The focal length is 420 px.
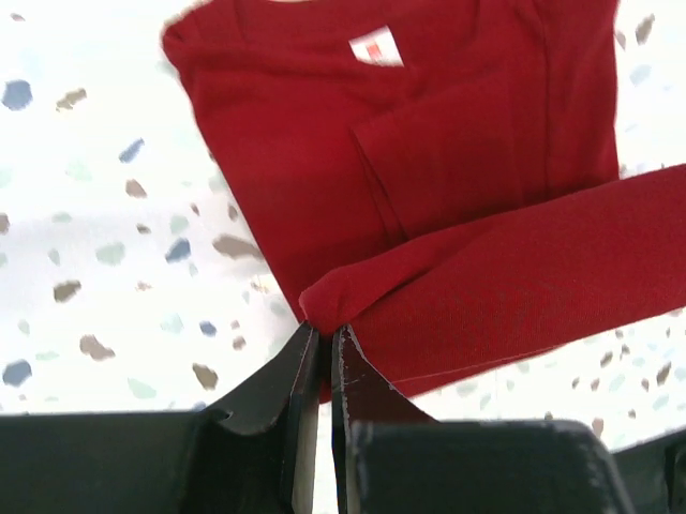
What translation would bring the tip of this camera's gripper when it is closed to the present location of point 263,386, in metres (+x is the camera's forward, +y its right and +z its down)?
(-0.061, -0.010, 0.002)

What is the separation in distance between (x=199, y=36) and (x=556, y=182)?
234 millimetres

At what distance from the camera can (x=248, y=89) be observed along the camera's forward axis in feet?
0.724

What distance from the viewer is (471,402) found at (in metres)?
0.309

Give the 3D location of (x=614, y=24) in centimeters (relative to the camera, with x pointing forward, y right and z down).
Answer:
(26.9, 17.3, -15.4)

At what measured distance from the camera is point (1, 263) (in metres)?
0.212

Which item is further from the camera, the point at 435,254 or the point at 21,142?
the point at 21,142

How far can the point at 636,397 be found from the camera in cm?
35.4

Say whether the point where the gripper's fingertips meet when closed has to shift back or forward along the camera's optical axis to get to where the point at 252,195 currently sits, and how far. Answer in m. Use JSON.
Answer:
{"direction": "forward", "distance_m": 0.084}

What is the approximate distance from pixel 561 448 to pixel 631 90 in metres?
0.336

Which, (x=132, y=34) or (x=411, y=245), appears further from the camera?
(x=132, y=34)

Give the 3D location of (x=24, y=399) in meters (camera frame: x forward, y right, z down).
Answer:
(0.229, -0.181, 0.077)

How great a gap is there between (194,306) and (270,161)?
95 millimetres

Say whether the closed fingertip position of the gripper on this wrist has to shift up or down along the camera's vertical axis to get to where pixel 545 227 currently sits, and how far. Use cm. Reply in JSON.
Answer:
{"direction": "up", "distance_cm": 3.8}

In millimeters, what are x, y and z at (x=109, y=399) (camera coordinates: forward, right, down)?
(241, -140, 81)

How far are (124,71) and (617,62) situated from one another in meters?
0.304

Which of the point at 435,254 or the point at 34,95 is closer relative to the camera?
the point at 435,254

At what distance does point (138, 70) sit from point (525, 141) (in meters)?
0.228

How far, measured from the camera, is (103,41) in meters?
0.202

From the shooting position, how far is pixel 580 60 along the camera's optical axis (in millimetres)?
259

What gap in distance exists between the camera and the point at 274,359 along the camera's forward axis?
103 millimetres

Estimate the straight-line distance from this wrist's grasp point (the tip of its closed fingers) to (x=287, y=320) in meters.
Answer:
0.115

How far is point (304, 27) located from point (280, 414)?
0.214m

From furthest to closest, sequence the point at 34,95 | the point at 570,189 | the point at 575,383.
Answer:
the point at 575,383
the point at 570,189
the point at 34,95

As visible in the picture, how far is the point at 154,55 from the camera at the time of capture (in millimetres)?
209

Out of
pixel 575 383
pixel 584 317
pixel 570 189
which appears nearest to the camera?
pixel 584 317

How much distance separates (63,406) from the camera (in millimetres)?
235
